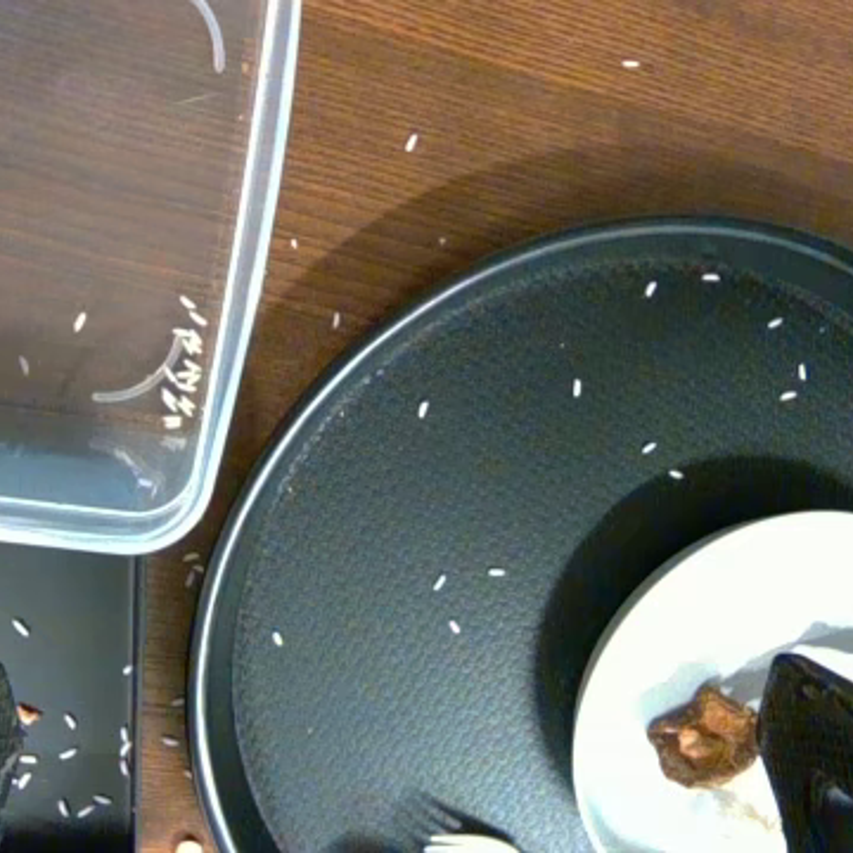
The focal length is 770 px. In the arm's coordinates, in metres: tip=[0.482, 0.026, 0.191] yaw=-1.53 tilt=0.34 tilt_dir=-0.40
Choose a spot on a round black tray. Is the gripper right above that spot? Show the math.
Round black tray: at (553, 427)
Where the gripper would land: (314, 444)
Offset right in the picture: about 0.092 m
Offset up in the picture: about 0.004 m
Picture right, in the arm's axes = (cos(yaw), sin(yaw)) = (cos(-1.53), sin(-1.53)) = (0.041, -0.999)
Picture up, in the arm's axes = (-sin(yaw), cos(yaw)) = (0.999, 0.041)
Move = offset right * picture right + offset up * picture up = 0.092 * (0.041, -0.999) + 0.004 * (0.999, 0.041) = (0.008, -0.092) m
Goal = tip + move = (0.482, 0.026) + (0.008, -0.092) = (0.490, -0.066) m
Length of the move = sqrt(0.008^2 + (-0.092)^2) = 0.092 m
Lined up (within 0.02 m)? 0.092 >= 0.02, so no
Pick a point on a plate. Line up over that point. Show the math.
Plate: at (811, 579)
Where the gripper would land: (314, 444)
Offset right in the picture: about 0.209 m
Offset up in the picture: about -0.062 m
Picture right, in the arm's axes = (cos(yaw), sin(yaw)) = (cos(-1.53), sin(-1.53)) = (0.041, -0.999)
Picture up, in the arm's axes = (-sin(yaw), cos(yaw)) = (0.999, 0.041)
Move = offset right * picture right + offset up * picture up = 0.209 * (0.041, -0.999) + (-0.062) * (0.999, 0.041) = (-0.053, -0.211) m
Goal = tip + move = (0.482, 0.026) + (-0.053, -0.211) = (0.429, -0.185) m
Length of the move = sqrt((-0.053)^2 + (-0.211)^2) = 0.218 m
Lined up before moving (within 0.02 m)? 0.218 >= 0.02, so no
